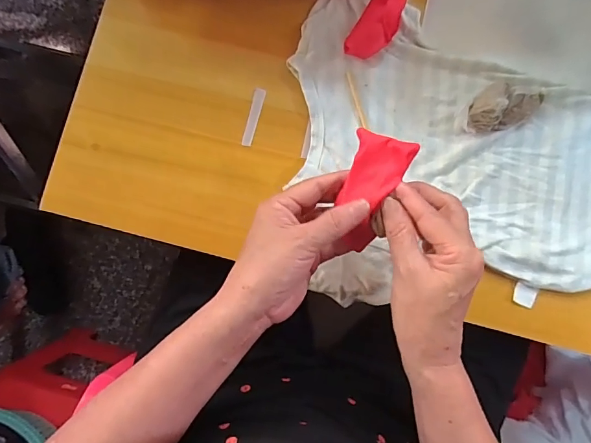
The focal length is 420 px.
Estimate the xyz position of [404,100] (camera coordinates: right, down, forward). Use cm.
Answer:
(10.8, -12.0, 41.4)

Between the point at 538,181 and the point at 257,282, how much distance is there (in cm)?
29.3

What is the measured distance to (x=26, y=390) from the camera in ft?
2.123

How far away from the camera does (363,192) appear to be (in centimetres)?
31.7

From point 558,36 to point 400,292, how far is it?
0.301 m

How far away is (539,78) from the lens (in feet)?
1.369

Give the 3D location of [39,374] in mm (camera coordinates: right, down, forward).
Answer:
(-413, 247, 666)

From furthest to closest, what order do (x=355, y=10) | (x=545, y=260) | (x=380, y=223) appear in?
(x=355, y=10), (x=545, y=260), (x=380, y=223)

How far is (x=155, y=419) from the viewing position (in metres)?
0.289

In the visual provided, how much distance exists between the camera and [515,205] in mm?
398

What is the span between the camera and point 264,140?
0.416 metres

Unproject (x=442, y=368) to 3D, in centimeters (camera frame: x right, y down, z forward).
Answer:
(10.4, 10.4, 29.1)

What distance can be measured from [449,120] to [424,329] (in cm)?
22.2

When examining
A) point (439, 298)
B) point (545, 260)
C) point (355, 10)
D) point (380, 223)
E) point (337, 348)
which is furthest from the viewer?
point (337, 348)

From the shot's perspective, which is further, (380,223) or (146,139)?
(146,139)

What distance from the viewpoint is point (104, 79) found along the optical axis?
0.430 metres

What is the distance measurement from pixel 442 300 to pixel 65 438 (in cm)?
28.6

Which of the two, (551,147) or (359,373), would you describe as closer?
(551,147)

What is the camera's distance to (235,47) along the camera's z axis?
0.440m

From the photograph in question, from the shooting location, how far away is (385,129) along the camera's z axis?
0.409m

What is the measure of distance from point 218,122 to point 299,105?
0.276ft

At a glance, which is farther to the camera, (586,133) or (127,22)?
(127,22)

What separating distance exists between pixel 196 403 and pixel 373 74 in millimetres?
340
